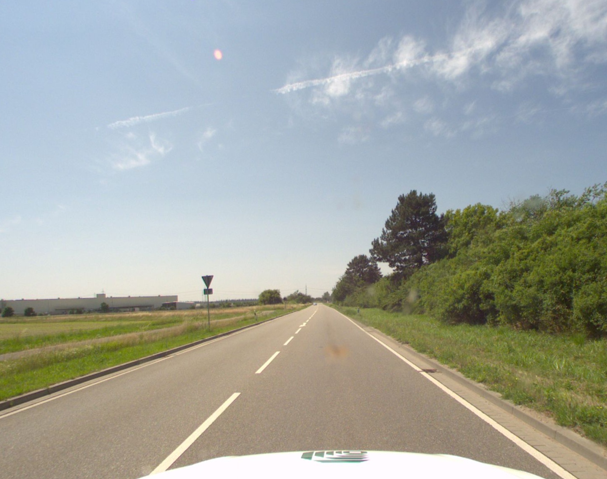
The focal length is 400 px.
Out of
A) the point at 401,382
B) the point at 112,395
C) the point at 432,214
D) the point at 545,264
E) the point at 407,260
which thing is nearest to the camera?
the point at 401,382

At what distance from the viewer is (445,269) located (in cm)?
3051

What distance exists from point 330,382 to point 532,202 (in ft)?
72.4

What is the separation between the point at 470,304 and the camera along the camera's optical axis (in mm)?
17742

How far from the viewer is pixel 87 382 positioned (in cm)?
947

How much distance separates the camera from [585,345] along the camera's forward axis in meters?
9.83

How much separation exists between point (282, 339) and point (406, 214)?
93.5 feet

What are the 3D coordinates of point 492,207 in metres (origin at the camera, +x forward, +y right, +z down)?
(41.25, 19.48, -3.12)

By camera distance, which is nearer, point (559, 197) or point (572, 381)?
point (572, 381)

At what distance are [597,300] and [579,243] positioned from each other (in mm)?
5389

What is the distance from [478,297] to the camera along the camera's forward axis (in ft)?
60.9

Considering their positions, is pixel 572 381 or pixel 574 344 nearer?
pixel 572 381

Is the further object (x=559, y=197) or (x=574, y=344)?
(x=559, y=197)

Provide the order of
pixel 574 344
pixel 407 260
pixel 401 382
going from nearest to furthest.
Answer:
pixel 401 382, pixel 574 344, pixel 407 260

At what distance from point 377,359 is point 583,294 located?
21.1 ft

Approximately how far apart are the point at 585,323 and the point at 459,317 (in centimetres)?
1129

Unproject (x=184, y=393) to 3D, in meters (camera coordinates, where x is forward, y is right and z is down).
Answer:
(7.20, -2.15, 2.78)

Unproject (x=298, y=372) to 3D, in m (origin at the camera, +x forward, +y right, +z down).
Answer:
(8.64, -0.09, 2.90)

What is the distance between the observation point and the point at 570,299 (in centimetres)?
1182

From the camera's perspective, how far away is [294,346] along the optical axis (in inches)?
562

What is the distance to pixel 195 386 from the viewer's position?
7.62m

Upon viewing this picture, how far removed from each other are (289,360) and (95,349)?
23.4 feet

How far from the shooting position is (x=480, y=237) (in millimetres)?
25746
